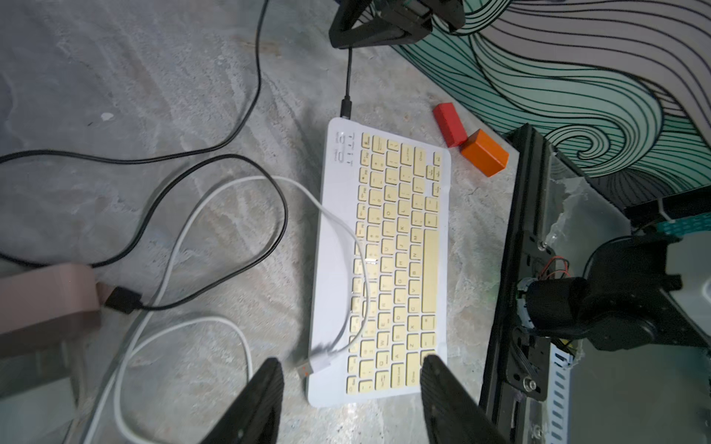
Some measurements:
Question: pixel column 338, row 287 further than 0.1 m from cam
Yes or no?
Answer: Yes

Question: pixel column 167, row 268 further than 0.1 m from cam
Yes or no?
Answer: Yes

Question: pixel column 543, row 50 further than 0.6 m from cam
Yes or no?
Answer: No

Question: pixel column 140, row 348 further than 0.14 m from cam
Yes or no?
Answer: Yes

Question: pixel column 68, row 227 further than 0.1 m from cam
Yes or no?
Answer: Yes

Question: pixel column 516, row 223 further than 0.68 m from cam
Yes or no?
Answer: No

